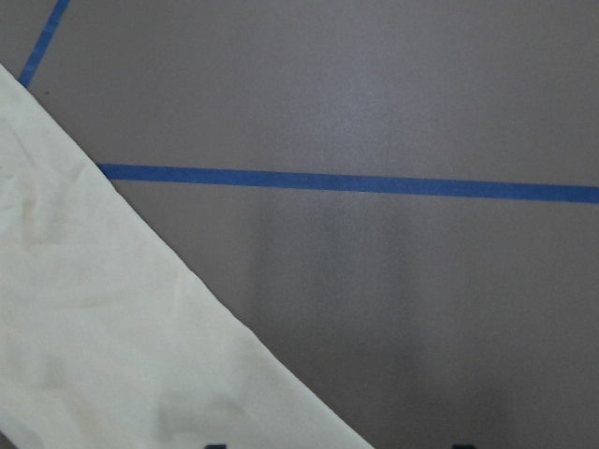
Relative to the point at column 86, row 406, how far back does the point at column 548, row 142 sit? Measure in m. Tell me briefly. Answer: Looks like 0.047 m.
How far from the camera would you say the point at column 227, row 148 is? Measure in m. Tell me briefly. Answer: Roughly 0.253 m from the viewpoint.
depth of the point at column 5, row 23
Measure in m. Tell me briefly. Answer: About 0.314 m from the camera.
